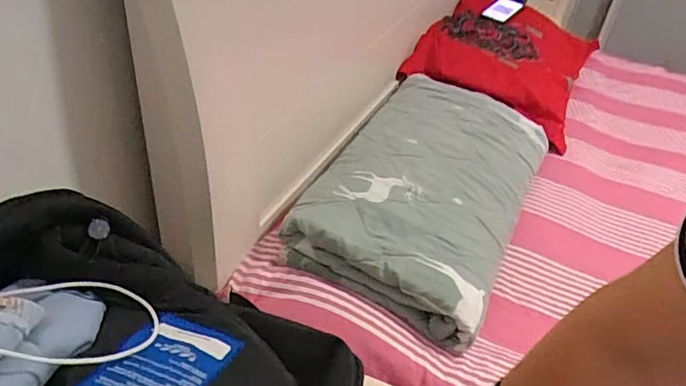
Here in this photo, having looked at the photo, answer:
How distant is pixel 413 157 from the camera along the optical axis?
35.18 inches

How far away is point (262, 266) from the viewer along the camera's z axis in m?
0.749

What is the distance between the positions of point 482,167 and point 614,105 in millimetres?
799

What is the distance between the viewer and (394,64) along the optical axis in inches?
53.00

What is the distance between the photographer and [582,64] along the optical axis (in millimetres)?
1572

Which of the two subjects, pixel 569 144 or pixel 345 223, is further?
pixel 569 144

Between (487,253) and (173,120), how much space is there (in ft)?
1.557

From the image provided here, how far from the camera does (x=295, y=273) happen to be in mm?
736

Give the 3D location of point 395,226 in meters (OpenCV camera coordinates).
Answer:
(0.074, 0.046, 0.759)

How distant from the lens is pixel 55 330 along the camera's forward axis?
1.173 ft

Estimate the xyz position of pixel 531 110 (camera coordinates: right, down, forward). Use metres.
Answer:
(0.447, -0.196, 1.287)

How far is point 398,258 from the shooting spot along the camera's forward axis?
2.316 feet

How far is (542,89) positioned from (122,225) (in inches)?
46.55

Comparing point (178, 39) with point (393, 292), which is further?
point (393, 292)

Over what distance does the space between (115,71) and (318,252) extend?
335 mm

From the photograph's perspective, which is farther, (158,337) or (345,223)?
(345,223)

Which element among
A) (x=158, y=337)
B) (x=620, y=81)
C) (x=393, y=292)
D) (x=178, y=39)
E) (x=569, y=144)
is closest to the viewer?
(x=158, y=337)

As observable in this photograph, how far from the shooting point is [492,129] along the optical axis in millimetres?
1046

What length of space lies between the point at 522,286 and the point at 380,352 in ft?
0.985

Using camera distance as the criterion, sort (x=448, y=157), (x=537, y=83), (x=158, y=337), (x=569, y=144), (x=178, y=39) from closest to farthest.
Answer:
(x=158, y=337) → (x=178, y=39) → (x=448, y=157) → (x=569, y=144) → (x=537, y=83)

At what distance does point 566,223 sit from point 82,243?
31.91 inches

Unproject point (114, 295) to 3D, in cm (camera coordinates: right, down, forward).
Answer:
(-17.2, 7.8, 40.8)

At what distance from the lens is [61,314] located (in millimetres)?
375
